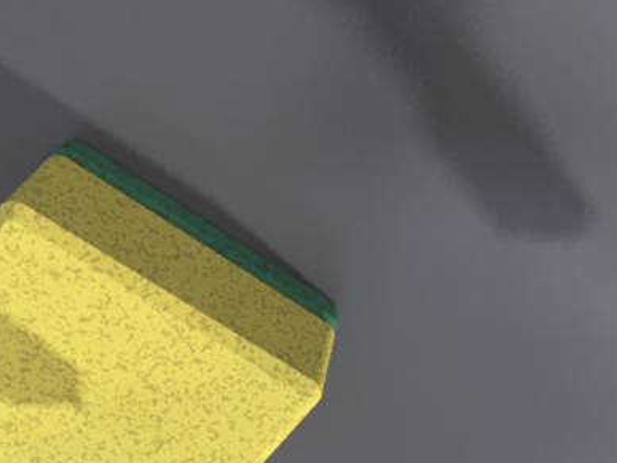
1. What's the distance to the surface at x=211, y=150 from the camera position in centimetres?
roughly 16.2cm
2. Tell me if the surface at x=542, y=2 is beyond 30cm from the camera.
no
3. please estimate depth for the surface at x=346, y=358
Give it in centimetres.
roughly 17.9cm
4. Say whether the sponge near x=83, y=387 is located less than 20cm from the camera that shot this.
yes
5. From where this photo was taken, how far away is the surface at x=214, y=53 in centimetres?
roughly 15.4cm
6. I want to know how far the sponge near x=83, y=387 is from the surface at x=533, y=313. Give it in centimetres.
roughly 8.1cm
